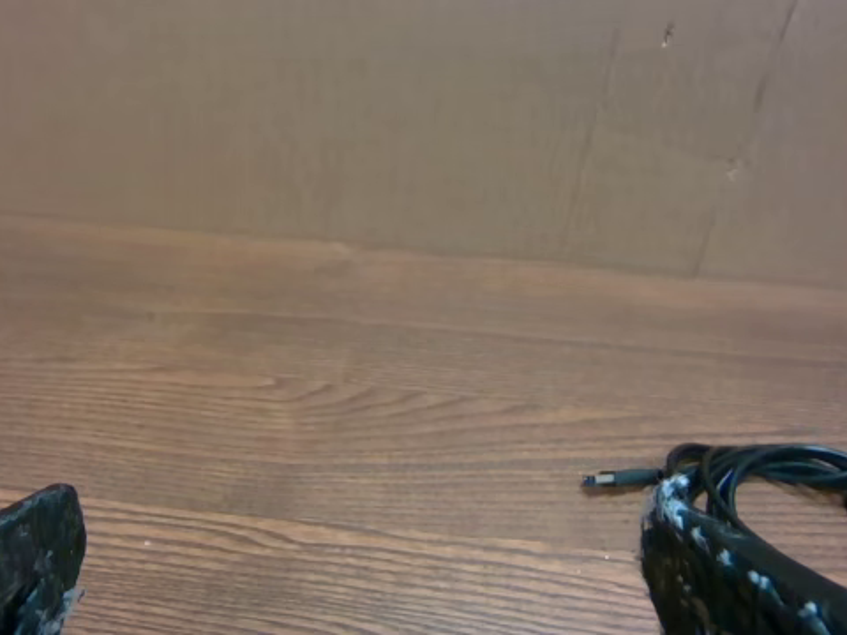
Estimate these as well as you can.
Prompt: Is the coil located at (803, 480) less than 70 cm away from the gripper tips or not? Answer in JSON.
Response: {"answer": true}

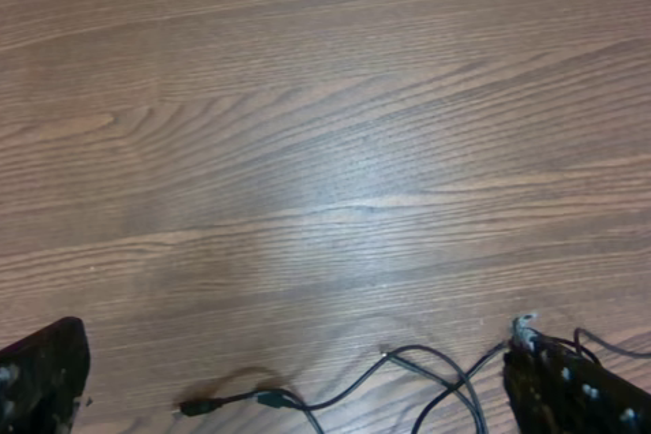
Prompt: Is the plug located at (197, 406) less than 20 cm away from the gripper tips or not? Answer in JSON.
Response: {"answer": false}

